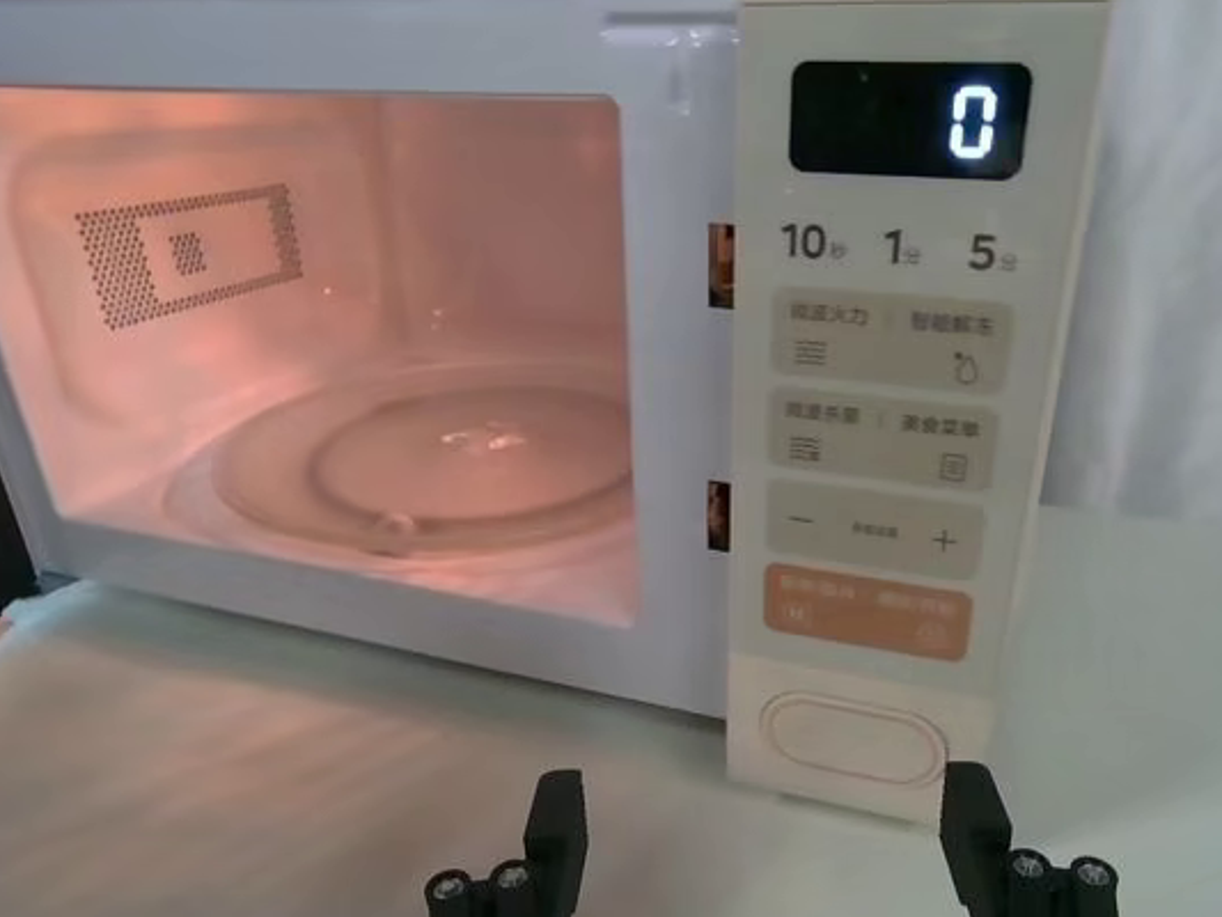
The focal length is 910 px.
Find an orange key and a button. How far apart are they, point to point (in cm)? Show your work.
Orange key: at (872, 613), depth ≈ 25.5 cm
Button: at (854, 737), depth ≈ 27.6 cm
Offset in the image plane ≈ 4.1 cm
Depth offset = 27.6 - 25.5 = 2.1 cm
Total distance = sqrt(offset in the image plane^2 + depth offset^2) = sqrt(4.1^2 + 2.1^2) = 4.6 cm
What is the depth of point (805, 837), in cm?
29.4
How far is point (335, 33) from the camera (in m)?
0.23
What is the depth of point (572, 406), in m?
0.50
